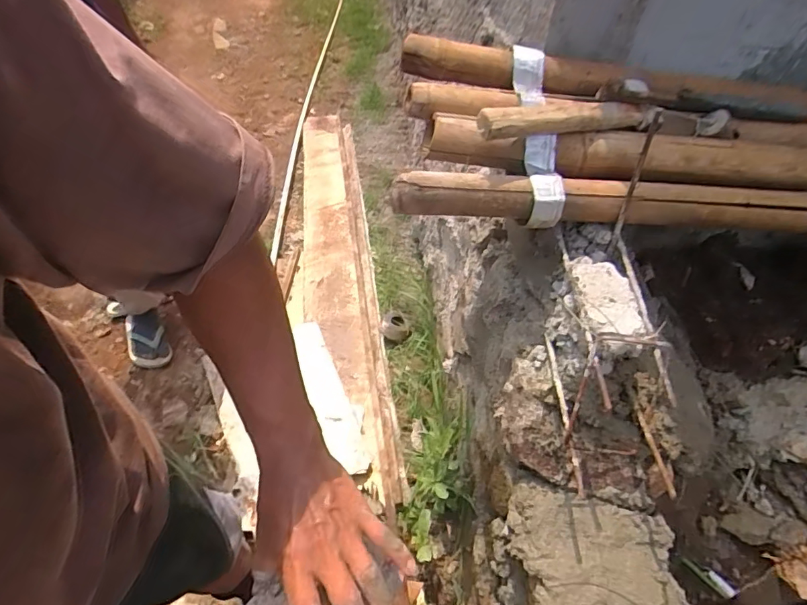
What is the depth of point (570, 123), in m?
0.605
